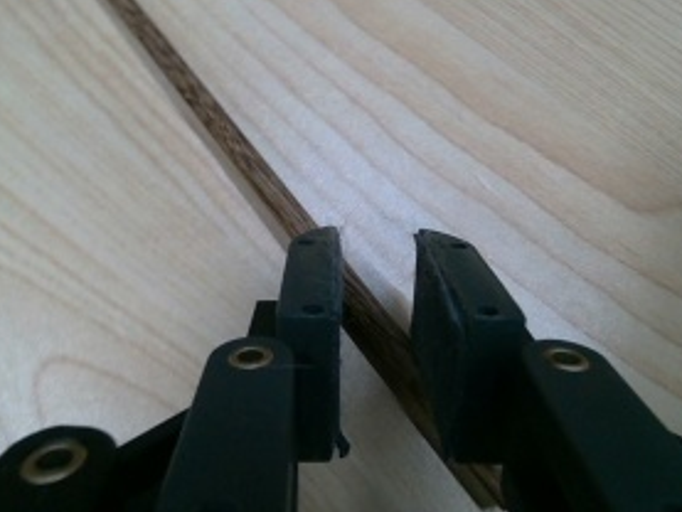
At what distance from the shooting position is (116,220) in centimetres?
11.7

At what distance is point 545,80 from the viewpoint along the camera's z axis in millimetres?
141

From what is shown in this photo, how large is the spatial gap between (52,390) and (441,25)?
5.09 inches

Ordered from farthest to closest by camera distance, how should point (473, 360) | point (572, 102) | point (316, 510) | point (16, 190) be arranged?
point (572, 102) > point (16, 190) > point (316, 510) > point (473, 360)

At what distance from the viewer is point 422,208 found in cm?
12.4

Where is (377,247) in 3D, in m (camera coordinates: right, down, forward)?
(0.008, -0.002, 0.119)

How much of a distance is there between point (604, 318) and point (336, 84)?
8.4 cm

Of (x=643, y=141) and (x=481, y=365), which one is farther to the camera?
(x=643, y=141)

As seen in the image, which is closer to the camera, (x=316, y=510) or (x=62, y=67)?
(x=316, y=510)

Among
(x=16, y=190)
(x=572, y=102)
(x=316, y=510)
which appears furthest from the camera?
(x=572, y=102)

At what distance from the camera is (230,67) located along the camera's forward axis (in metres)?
0.135

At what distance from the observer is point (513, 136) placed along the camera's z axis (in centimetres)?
13.3

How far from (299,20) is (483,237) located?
76mm

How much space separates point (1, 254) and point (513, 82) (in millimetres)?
128

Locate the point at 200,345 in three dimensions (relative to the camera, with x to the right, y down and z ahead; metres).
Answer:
(-0.028, 0.018, 0.108)

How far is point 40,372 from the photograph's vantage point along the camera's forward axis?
0.103 m

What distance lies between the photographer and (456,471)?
0.102m

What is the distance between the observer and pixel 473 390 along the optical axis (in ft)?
0.244

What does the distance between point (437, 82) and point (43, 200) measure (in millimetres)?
99

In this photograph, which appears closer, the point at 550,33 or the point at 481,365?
the point at 481,365

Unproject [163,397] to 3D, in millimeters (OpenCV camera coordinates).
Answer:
(-34, 27, 103)

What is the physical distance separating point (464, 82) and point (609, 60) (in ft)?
0.139

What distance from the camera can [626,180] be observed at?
0.131 metres
